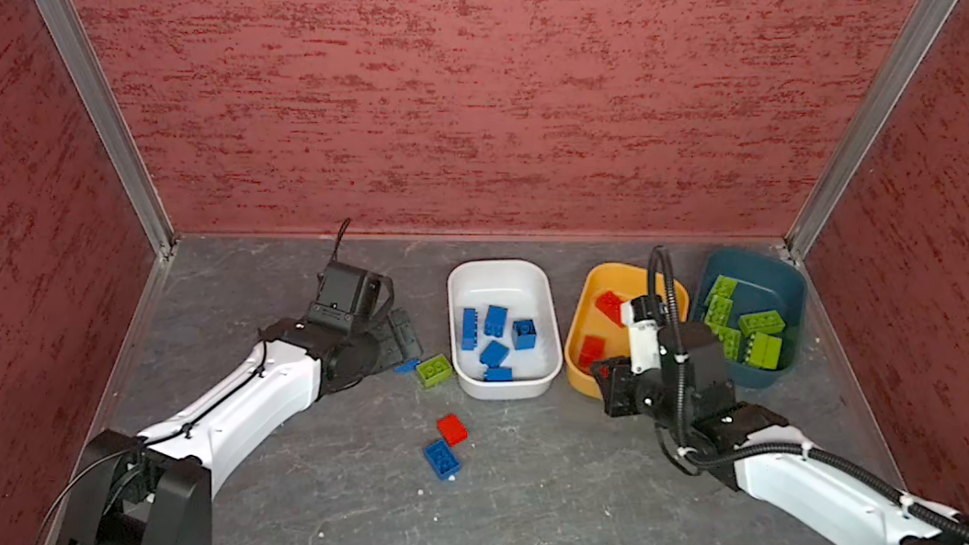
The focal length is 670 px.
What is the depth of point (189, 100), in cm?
104.9
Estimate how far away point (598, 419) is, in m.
1.00
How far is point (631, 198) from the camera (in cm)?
120.7
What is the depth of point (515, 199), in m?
1.21
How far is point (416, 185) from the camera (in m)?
1.17
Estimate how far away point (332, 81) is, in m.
1.02
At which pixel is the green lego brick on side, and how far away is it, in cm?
(764, 351), 104.4 cm
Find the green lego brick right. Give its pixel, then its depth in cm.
(723, 293), 113.6 cm
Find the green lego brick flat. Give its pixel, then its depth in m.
(763, 322), 1.098 m
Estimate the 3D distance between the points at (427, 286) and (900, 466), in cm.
79.4
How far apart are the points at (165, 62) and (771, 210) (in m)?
1.06
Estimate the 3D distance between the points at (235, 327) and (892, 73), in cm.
109.1
